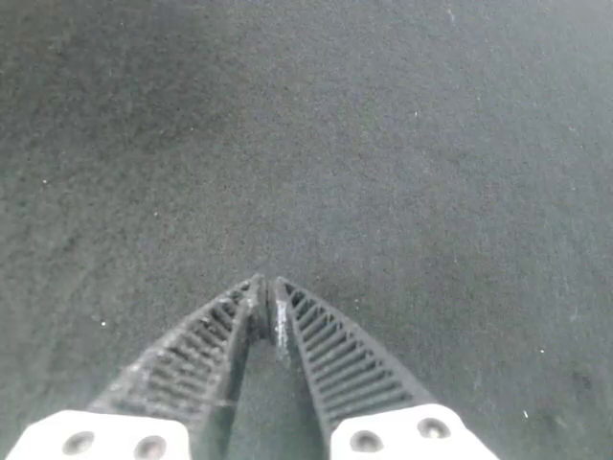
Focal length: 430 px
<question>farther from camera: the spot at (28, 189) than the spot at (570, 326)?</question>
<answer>no</answer>
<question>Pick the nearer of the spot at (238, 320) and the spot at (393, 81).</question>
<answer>the spot at (238, 320)</answer>
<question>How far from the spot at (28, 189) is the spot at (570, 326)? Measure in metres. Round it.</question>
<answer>0.24 m</answer>
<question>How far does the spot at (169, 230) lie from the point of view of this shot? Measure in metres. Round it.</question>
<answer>0.17 m</answer>
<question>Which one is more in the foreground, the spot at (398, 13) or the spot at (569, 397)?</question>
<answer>the spot at (569, 397)</answer>
